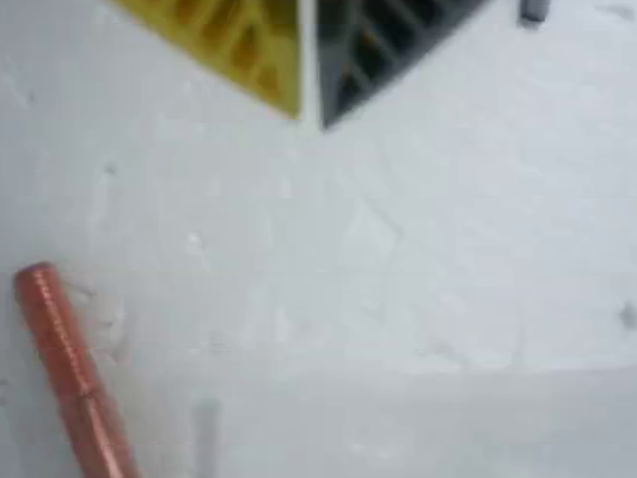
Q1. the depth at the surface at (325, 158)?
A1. 0.239m.

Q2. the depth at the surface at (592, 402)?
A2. 0.240m.

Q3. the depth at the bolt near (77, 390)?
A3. 0.224m.

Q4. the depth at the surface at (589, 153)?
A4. 0.240m.

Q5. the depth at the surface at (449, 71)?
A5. 0.240m.

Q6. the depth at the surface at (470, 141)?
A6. 0.239m.

